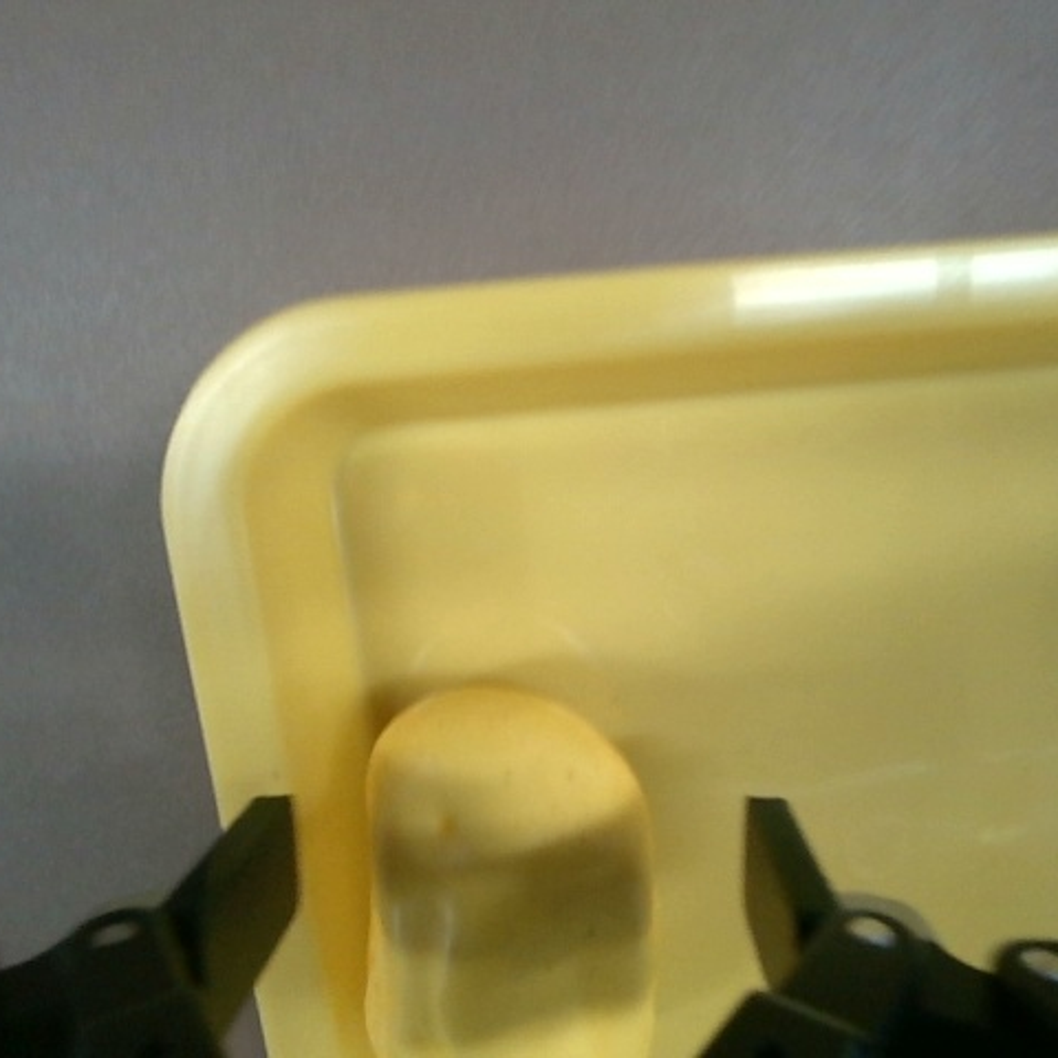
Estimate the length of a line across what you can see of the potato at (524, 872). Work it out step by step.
True span ~ 5.7 cm
Edges: (373, 872), (651, 872)
Span in pixels = 651 - 373 = 278 px
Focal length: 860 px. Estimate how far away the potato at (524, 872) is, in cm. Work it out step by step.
Distance = focal length * true span / span in pixels = 860 * 5.7 / 278 = 17.6 cm
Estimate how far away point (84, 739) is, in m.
0.190
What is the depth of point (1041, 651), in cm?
19.7
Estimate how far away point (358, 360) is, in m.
0.157
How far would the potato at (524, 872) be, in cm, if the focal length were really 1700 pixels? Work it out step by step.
Distance = focal length * true span / span in pixels = 1700 * 5.7 / 278 = 34.9 cm
